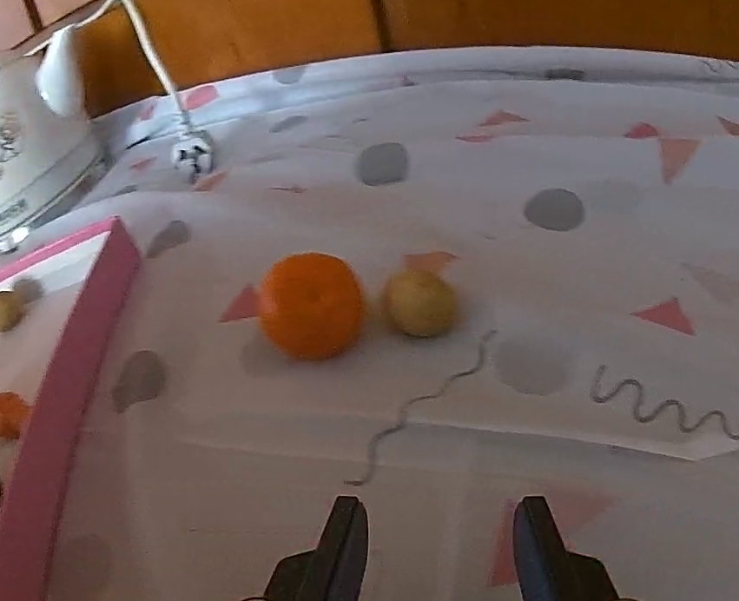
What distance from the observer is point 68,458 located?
188 mm

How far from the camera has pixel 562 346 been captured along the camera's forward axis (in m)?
0.189

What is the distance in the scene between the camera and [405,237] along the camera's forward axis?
256mm

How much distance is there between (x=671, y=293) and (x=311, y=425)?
154mm

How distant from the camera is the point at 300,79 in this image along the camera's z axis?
41.3 cm

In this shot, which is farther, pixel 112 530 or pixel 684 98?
pixel 684 98

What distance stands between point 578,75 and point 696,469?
338mm

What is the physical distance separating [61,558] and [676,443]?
22.0 centimetres

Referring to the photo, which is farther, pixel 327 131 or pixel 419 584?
pixel 327 131

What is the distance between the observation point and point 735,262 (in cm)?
20.2

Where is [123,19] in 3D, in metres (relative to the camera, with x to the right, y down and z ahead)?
(-0.250, -0.283, 0.440)

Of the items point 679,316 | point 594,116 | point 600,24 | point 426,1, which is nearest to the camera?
point 679,316

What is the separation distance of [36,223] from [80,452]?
0.312 m

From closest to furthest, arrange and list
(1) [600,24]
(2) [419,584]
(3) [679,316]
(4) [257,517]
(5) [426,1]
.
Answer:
(2) [419,584], (4) [257,517], (3) [679,316], (1) [600,24], (5) [426,1]

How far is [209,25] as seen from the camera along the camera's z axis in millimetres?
436

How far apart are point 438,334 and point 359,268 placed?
0.056 m

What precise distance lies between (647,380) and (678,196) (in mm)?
125

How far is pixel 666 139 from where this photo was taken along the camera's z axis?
9.66 inches

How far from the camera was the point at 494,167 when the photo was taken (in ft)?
0.914

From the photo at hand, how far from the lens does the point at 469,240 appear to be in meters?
0.248

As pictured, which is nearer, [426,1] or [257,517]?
[257,517]

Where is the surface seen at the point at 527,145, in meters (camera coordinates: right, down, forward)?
(0.084, -0.087, 0.276)

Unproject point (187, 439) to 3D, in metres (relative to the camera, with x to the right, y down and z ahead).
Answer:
(-0.070, 0.050, 0.189)
